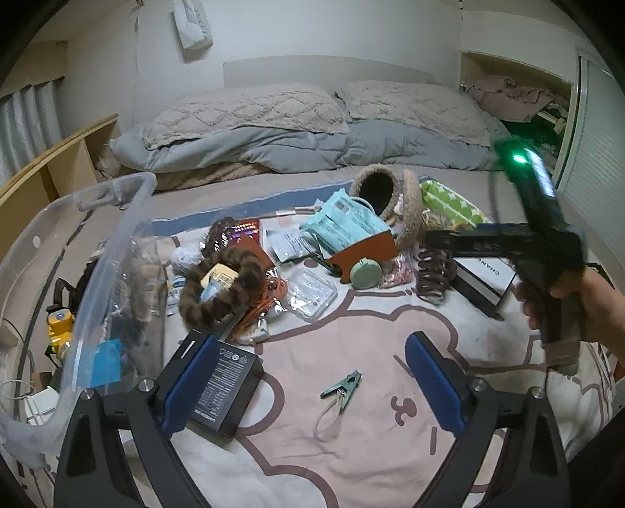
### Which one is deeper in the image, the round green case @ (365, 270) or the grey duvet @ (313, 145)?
the grey duvet

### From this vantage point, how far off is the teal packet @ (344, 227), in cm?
39.1 cm

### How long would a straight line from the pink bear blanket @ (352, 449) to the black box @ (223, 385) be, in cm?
15.4 cm

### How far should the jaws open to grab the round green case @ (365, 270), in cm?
5.1 cm

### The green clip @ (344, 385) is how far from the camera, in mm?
252 mm

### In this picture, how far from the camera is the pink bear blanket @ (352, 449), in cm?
19.9 cm

